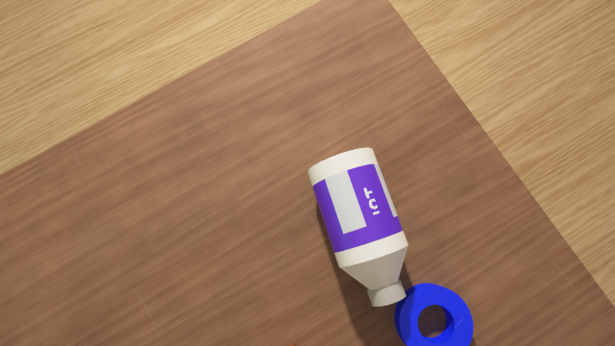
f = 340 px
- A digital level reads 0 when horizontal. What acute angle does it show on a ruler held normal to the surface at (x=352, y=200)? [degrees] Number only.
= 80
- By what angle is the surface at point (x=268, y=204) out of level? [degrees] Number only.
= 0
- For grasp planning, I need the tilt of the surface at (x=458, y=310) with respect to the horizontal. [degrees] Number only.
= 0
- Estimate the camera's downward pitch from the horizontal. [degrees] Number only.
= 79
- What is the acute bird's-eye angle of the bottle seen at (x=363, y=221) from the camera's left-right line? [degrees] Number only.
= 72
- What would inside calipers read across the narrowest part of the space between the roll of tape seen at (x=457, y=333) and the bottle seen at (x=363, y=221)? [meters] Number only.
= 0.009
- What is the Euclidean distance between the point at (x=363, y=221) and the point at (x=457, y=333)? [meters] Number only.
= 0.134
